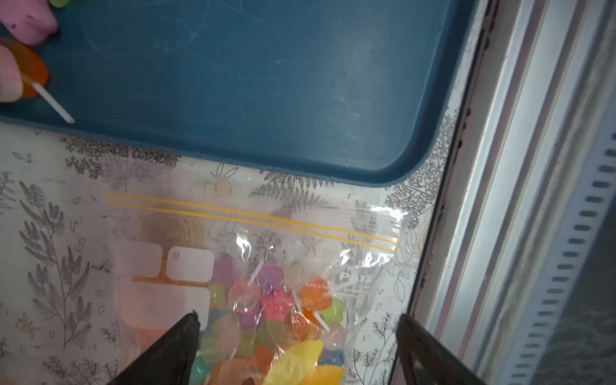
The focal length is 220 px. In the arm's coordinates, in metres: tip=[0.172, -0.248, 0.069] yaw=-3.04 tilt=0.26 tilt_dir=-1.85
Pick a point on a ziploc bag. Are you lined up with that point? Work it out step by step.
Ziploc bag: at (277, 279)
Going straight down, the gripper lands at: (292, 257)
Gap right in the image ≈ -0.011 m
Gap up in the image ≈ -0.014 m
Image right, in the arm's axes = (cos(yaw), sin(yaw)) = (cos(-3.04), sin(-3.04)) = (-0.995, -0.101)
Image up, in the arm's axes = (-sin(yaw), cos(yaw)) = (0.101, -0.995)
Move = gap right × image right + gap up × image up = -0.011 × (-0.995, -0.101) + (-0.014) × (0.101, -0.995) = (0.010, 0.015) m
Target = tip + move = (0.172, -0.248) + (0.010, 0.015) = (0.182, -0.233) m
Length of the move = √(0.010² + 0.015²) = 0.018 m
Lined up (within 0.02 m)? 0.018 < 0.02, so yes
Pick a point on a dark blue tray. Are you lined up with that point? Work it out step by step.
Dark blue tray: at (306, 87)
Going straight down, the gripper lands at: (292, 257)
Gap right in the image ≈ 0.009 m
Gap up in the image ≈ 0.103 m
Image right, in the arm's axes = (cos(yaw), sin(yaw)) = (cos(-3.04), sin(-3.04)) = (-0.995, -0.101)
Image up, in the arm's axes = (-sin(yaw), cos(yaw)) = (0.101, -0.995)
Move = gap right × image right + gap up × image up = 0.009 × (-0.995, -0.101) + 0.103 × (0.101, -0.995) = (0.001, -0.103) m
Target = tip + move = (0.172, -0.248) + (0.001, -0.103) = (0.173, -0.351) m
Length of the move = √(0.001² + (-0.103)²) = 0.103 m
Lined up (within 0.02 m)? 0.103 ≥ 0.02, so no
